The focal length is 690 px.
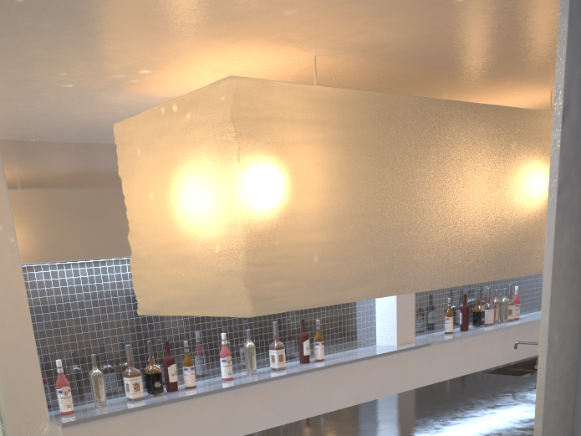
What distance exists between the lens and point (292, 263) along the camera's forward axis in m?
1.48

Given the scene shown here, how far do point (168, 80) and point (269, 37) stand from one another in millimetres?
323

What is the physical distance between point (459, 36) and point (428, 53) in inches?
4.3

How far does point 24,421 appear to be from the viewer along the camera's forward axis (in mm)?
2062

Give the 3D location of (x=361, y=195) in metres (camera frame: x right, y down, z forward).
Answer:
(0.15, -0.04, 1.63)

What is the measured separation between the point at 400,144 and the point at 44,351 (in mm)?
1305

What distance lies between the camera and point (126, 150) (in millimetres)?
1706

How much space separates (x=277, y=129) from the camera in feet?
4.88

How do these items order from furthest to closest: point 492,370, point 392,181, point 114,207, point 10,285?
point 492,370 → point 114,207 → point 10,285 → point 392,181

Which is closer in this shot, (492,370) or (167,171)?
(167,171)

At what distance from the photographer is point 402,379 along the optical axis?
315cm

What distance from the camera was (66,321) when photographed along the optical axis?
234 centimetres

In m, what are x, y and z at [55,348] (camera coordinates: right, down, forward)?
(-0.78, 0.40, 2.29)

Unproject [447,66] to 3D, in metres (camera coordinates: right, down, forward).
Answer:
(0.35, -0.31, 1.82)

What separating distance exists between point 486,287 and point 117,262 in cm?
224

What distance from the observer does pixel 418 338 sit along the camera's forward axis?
3.47 metres

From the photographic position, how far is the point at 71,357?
7.63 ft

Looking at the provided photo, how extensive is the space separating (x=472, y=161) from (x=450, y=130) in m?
0.11

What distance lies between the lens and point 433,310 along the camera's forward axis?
3.65 m

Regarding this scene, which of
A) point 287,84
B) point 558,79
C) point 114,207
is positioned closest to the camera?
point 558,79

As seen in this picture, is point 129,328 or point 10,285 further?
point 129,328

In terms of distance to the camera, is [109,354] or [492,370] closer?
[109,354]

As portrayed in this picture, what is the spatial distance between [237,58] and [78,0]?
44 centimetres
